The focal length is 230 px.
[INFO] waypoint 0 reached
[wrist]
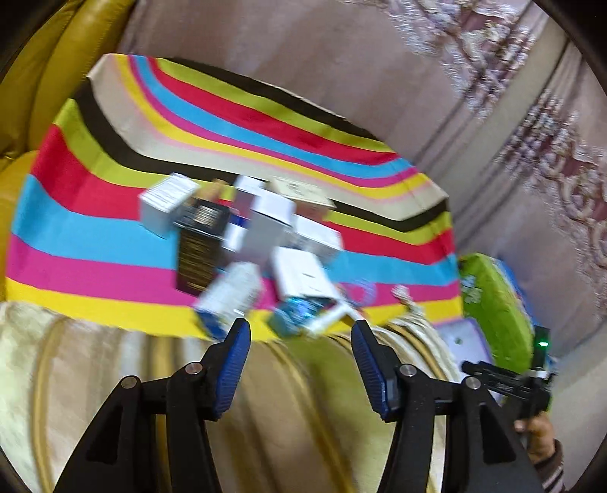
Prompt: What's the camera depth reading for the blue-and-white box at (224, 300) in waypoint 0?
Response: 18.0cm

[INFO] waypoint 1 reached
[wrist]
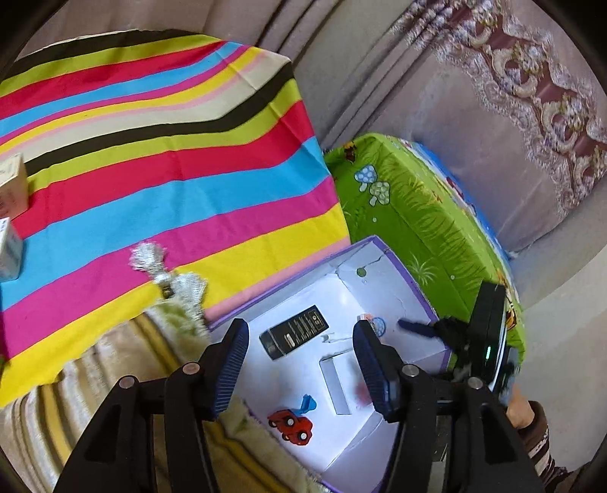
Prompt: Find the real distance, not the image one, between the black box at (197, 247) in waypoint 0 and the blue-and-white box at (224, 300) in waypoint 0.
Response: 4.8cm

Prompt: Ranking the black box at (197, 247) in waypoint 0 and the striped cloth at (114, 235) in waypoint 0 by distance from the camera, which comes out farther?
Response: the striped cloth

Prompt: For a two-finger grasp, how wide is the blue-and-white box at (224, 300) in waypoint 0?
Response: 3.8cm

